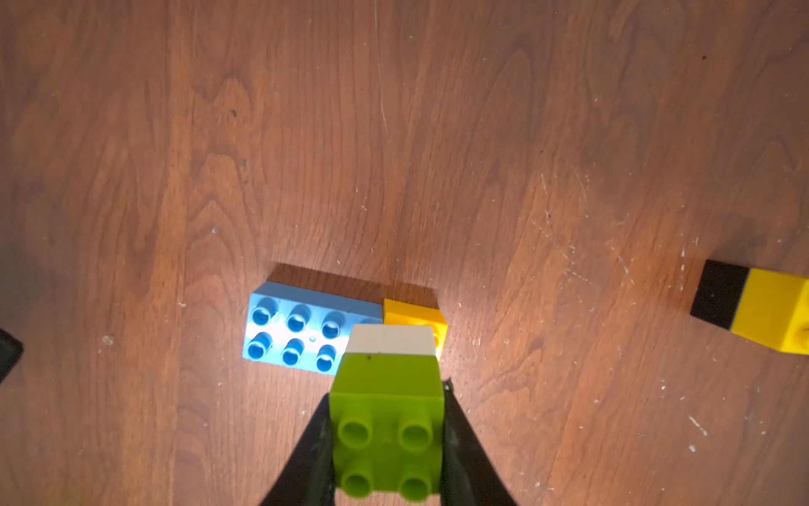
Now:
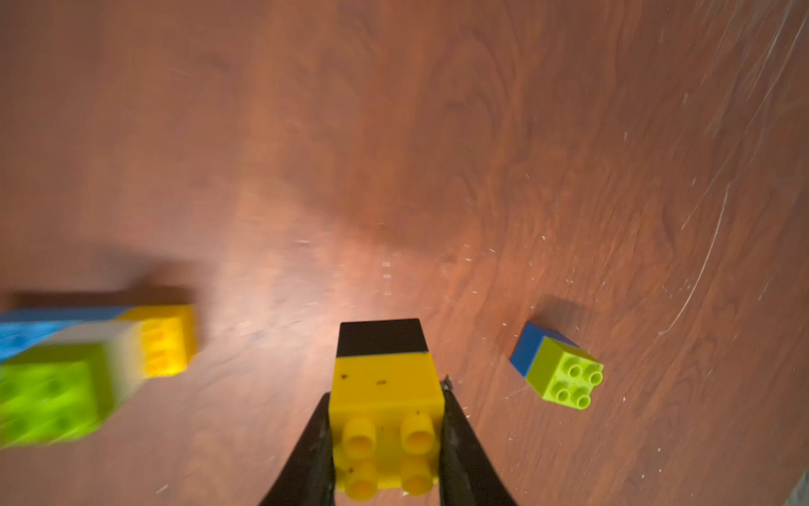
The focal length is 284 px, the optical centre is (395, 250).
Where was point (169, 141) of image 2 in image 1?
[467, 135]
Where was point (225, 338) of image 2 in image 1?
[503, 350]
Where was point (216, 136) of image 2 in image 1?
[514, 124]
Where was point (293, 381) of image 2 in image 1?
[569, 395]
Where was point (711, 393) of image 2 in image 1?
out of view
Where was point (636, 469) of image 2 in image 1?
out of view
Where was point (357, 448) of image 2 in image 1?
moved
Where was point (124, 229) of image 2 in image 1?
[415, 237]
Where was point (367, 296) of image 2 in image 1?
[657, 293]
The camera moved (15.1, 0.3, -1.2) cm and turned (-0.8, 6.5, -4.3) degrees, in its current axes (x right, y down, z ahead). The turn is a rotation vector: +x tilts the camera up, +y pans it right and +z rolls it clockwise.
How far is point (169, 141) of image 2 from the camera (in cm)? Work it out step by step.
In image 1: (467, 135)
Lens distortion: small
Corrected for the turn = (467, 135) rotated by (0.8, -6.5, 4.3) degrees = (442, 138)
Shift in x = 442 − 169 = 273 px
Pixels from centre = 442 − 395 = 47 px
Depth = (focal length × move right − pixels from centre × move ahead) / shift = (284 × 15.1 − 47 × (-1.2)) / 273 = (4288.4 − (-56.4)) / 273 = 4344.8 / 273 = 15.9 cm
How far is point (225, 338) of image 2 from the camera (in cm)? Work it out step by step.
In image 1: (503, 350)
Lens distortion: small
Corrected for the turn = (503, 350) rotated by (0.8, -6.5, 4.3) degrees = (460, 349)
Shift in x = 460 − 225 = 235 px
Pixels from centre = 460 − 395 = 65 px
Depth = (focal length × move right − pixels from centre × move ahead) / shift = (284 × 15.1 − 65 × (-1.2)) / 235 = (4288.4 − (-78)) / 235 = 4366.4 / 235 = 18.6 cm
